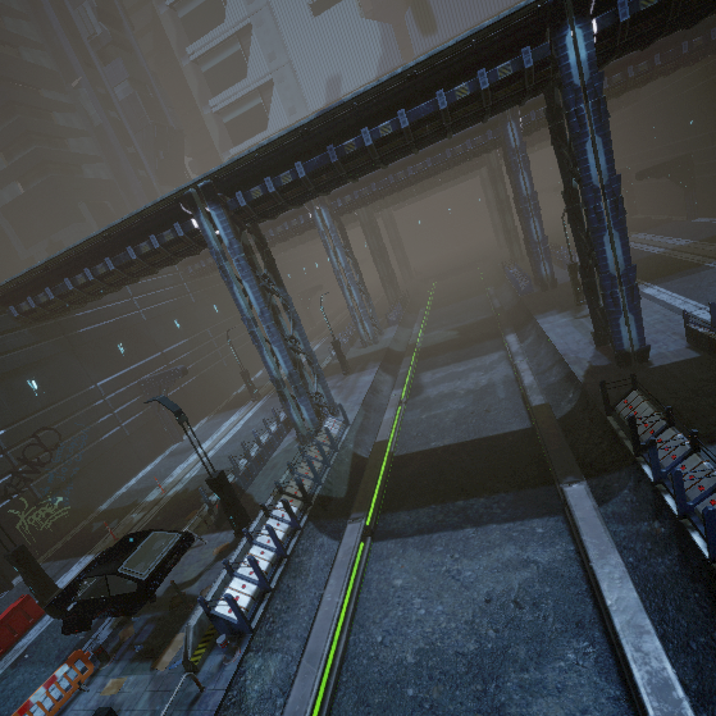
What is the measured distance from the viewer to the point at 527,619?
29.2ft

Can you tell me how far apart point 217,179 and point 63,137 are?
145ft

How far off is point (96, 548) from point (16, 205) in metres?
45.5

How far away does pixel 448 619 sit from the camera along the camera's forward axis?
31.4ft

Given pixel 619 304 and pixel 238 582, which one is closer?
pixel 238 582

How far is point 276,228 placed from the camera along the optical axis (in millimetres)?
31767

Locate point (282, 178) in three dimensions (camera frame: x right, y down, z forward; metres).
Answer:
(-2.84, -6.69, 15.76)

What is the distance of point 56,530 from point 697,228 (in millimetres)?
44302

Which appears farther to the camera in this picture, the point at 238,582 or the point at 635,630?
the point at 238,582

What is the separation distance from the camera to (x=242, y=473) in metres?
17.6

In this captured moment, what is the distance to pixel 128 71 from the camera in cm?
5026

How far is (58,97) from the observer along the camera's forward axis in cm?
4741

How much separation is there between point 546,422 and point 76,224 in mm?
49916

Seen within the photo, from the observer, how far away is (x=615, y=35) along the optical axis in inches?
496

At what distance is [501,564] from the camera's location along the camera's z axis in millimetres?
10494

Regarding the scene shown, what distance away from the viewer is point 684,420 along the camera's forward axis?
37.6ft

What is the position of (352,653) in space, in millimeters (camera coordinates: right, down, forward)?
(-124, 7217, 9633)

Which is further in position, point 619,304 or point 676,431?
point 619,304

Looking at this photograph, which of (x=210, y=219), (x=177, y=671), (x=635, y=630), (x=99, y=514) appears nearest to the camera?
(x=635, y=630)

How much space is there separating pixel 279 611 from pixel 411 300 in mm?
39849

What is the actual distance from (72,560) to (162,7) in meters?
65.9

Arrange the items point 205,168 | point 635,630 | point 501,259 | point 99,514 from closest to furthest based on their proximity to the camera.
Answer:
1. point 635,630
2. point 99,514
3. point 501,259
4. point 205,168

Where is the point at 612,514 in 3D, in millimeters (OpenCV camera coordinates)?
(6667, 4112, 10522)
